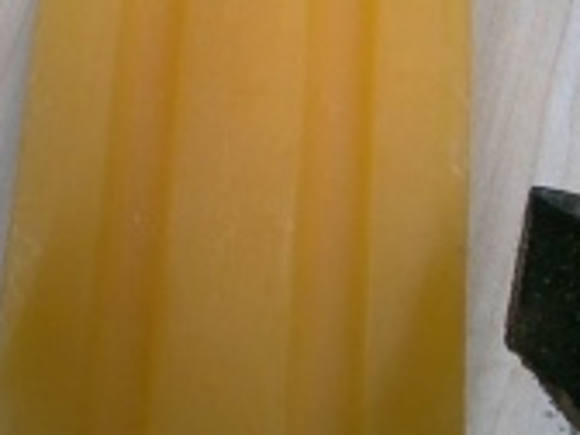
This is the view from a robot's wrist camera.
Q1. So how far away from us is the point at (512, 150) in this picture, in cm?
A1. Relative to the camera, the point at (512, 150) sits at a depth of 15.1 cm.

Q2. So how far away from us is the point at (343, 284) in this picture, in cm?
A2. Relative to the camera, the point at (343, 284) sits at a depth of 11.3 cm.

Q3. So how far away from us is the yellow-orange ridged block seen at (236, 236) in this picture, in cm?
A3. Relative to the camera, the yellow-orange ridged block seen at (236, 236) sits at a depth of 11.3 cm.

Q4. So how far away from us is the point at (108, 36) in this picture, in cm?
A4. Relative to the camera, the point at (108, 36) sits at a depth of 11.7 cm.

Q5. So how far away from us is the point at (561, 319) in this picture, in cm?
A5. Relative to the camera, the point at (561, 319) sits at a depth of 9.4 cm.

